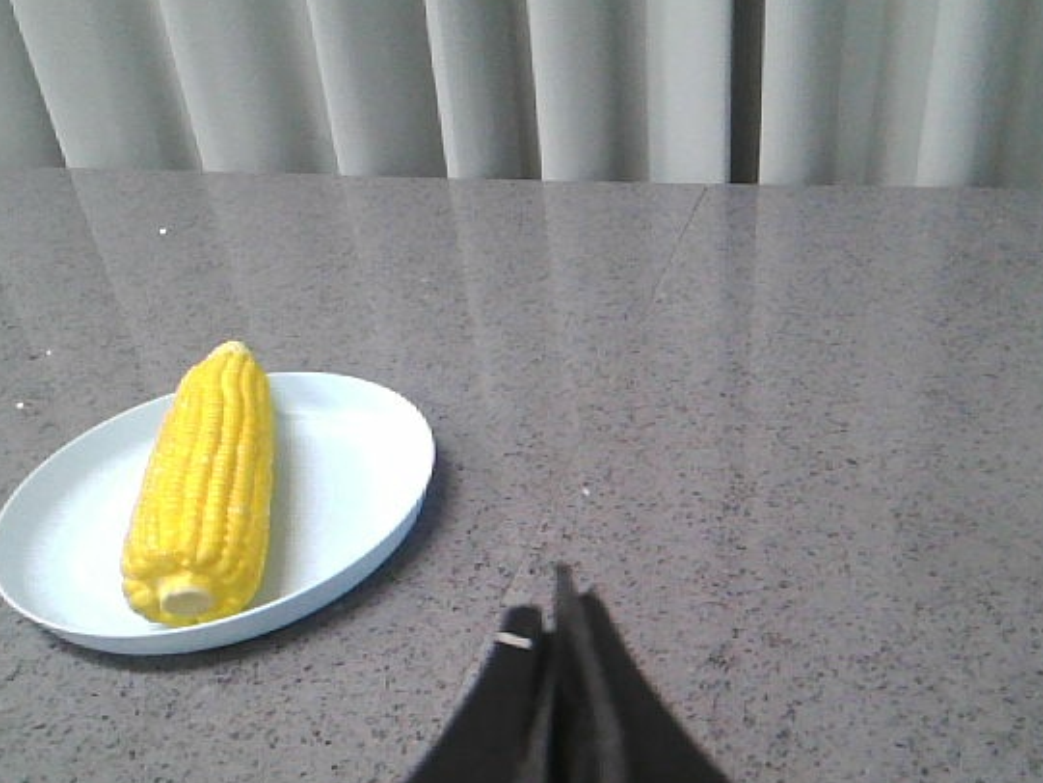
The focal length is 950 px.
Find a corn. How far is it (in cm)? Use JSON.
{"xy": [205, 477], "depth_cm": 37.4}
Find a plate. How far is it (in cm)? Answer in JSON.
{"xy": [346, 458], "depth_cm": 45.2}
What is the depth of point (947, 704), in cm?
30.8
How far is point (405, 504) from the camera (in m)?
0.410
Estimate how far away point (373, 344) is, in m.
0.559
